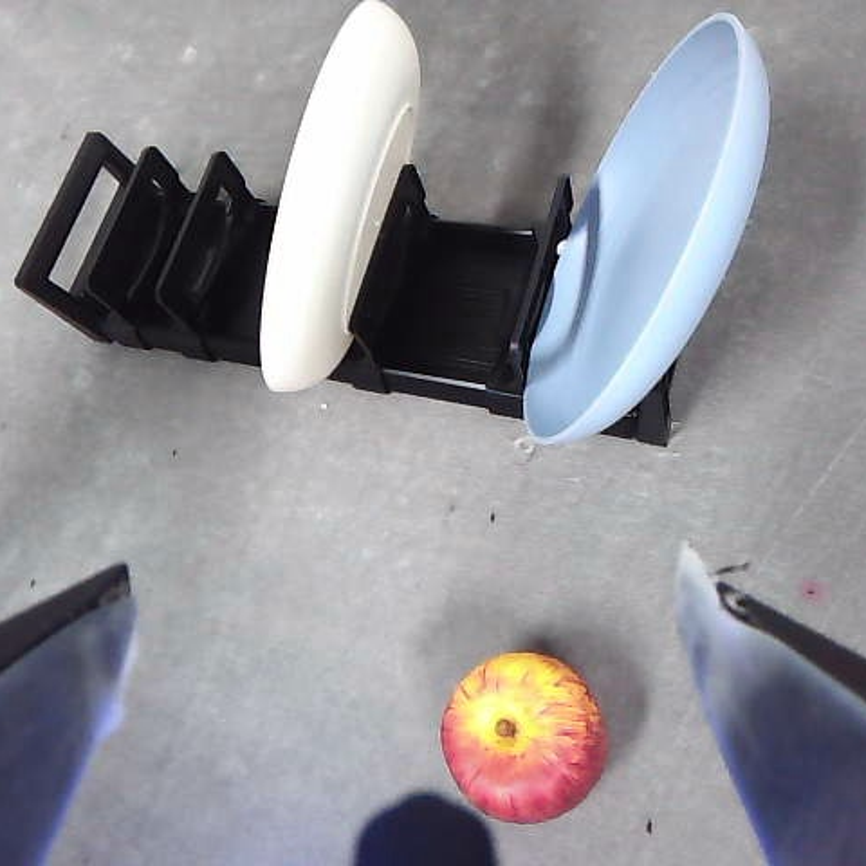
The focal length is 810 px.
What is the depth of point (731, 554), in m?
0.402
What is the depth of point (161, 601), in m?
0.486
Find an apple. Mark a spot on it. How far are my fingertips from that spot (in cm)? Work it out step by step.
Where the fingertips would meet: at (412, 587), depth ≈ 13.4 cm
Apple: at (524, 737), depth ≈ 34.5 cm
Forward = object depth - fingertip depth = 34.5 - 13.4 = 21.1 cm
Right of the fingertips ≈ 4.7 cm
Down from the fingertips ≈ 10.4 cm
Distance = √(forward² + right² + down²) = √(21.1² + 4.7² + 10.4²) = 24.0 cm
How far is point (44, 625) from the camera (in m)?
0.103
